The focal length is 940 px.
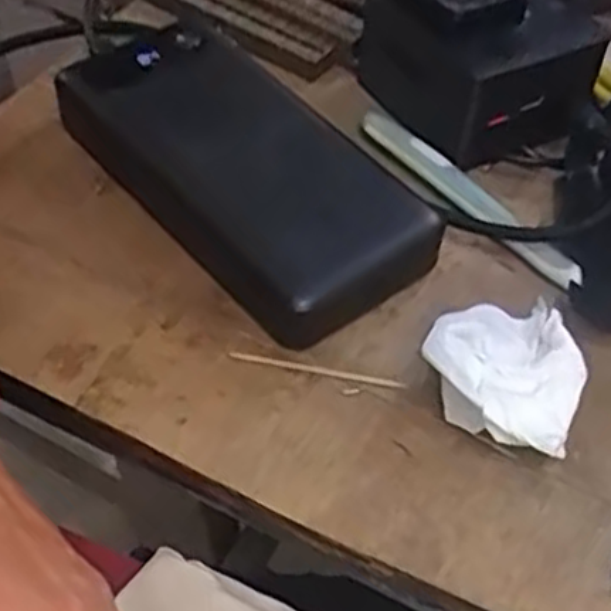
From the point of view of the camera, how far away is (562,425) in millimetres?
289

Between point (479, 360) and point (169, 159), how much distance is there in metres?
0.134

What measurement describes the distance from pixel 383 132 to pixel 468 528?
176mm

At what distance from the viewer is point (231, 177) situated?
1.131ft

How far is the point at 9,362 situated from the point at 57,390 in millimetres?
19

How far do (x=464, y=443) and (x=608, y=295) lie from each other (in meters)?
0.076

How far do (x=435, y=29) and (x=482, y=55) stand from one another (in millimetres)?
22

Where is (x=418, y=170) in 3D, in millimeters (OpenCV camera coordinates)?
(45, -53, 380)

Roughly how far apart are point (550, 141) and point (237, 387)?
6.82 inches

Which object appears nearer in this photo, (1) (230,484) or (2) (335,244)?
(1) (230,484)

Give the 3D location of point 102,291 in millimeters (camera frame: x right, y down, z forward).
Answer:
(-72, -5, 339)

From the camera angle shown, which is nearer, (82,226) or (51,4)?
(82,226)

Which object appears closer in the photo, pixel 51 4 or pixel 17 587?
pixel 17 587

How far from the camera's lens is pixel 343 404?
0.311m

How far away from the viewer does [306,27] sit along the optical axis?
43.4 centimetres

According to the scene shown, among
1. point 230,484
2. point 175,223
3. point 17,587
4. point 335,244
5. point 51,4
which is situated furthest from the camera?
point 51,4

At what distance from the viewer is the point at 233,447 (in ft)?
0.967

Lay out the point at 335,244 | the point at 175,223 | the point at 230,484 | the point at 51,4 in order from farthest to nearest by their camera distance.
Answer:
1. the point at 51,4
2. the point at 175,223
3. the point at 335,244
4. the point at 230,484

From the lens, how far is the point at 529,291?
1.151ft

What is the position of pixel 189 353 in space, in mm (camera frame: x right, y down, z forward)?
(-39, 16, 319)

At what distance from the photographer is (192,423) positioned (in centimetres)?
30.1

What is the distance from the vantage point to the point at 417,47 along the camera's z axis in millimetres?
378

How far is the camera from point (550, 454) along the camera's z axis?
0.287 metres
